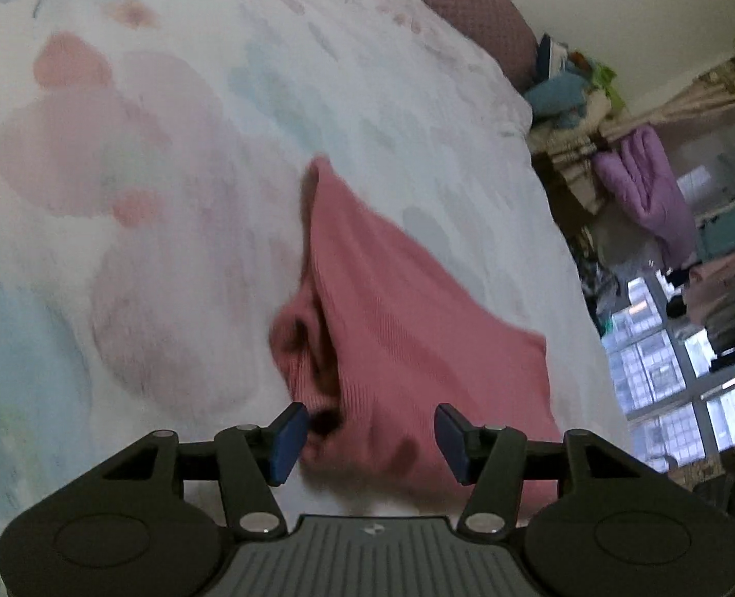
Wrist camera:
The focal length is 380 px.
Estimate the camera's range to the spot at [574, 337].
Roughly 28.4 in from the viewpoint.
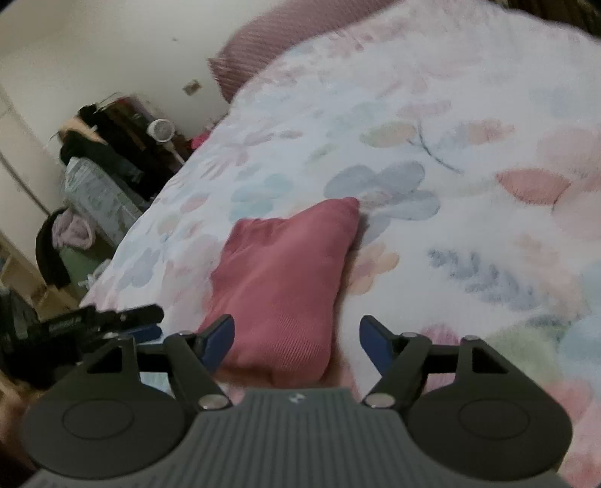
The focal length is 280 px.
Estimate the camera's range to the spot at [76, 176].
Roughly 62.2 in from the viewpoint.
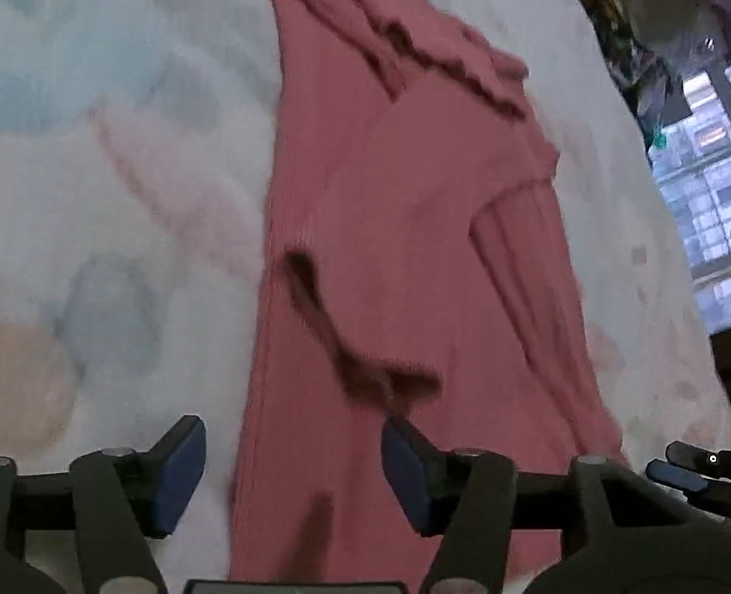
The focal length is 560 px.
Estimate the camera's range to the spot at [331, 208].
Roughly 8.9 in from the viewpoint.
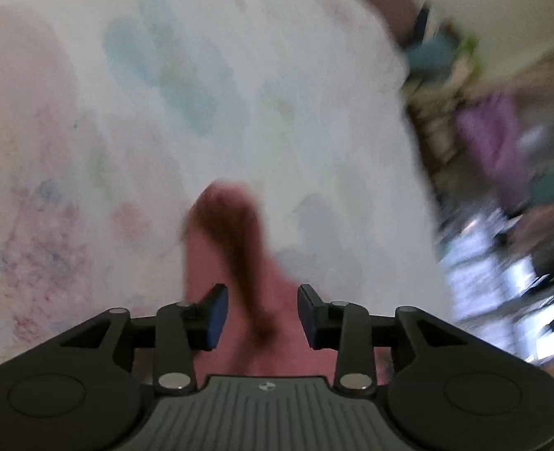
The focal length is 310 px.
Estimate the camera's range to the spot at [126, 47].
Roughly 5.6 in from the viewpoint.
